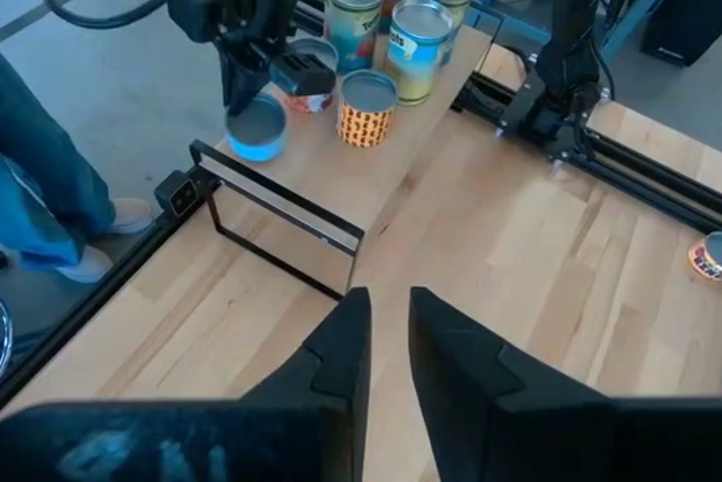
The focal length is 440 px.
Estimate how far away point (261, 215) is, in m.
0.618
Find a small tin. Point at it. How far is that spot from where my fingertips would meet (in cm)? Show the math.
Where the fingertips would meet: pixel (388, 310), depth ≈ 10.9 cm
Small tin: pixel (254, 126), depth ≈ 44.7 cm
Forward = object depth − fingertip depth = 44.7 − 10.9 = 33.8 cm
Right of the fingertips ≈ -10.5 cm
Down from the fingertips ≈ -13.1 cm
Straight-line distance = √(forward² + right² + down²) = √(33.8² + (-10.5)² + (-13.1)²) = 37.7 cm
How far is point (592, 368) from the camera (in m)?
0.552
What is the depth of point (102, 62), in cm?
172.9
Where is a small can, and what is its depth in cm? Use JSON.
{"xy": [718, 254], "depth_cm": 61.8}
